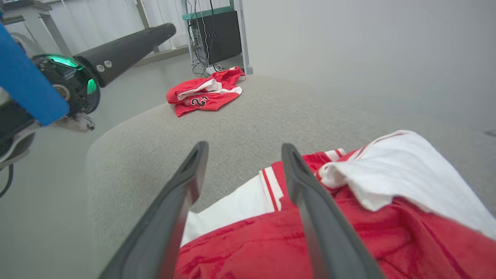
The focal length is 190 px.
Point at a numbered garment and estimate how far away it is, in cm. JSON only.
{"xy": [204, 94], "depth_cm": 41.5}
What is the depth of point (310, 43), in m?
0.707
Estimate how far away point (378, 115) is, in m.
0.312
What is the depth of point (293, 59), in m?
0.802
